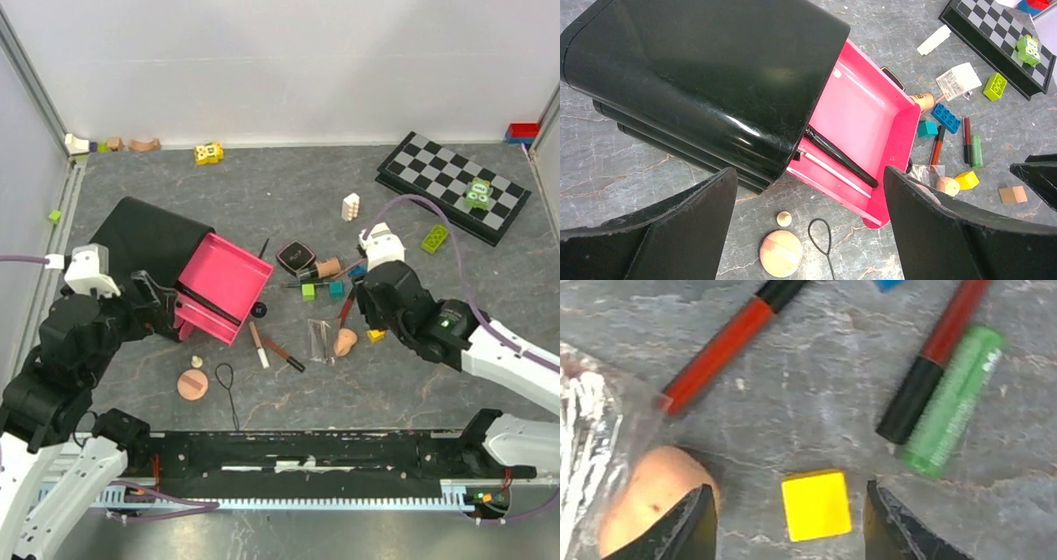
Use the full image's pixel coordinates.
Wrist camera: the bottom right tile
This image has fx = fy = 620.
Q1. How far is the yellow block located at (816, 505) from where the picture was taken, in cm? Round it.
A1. 25 cm

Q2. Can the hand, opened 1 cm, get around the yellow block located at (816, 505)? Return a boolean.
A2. False

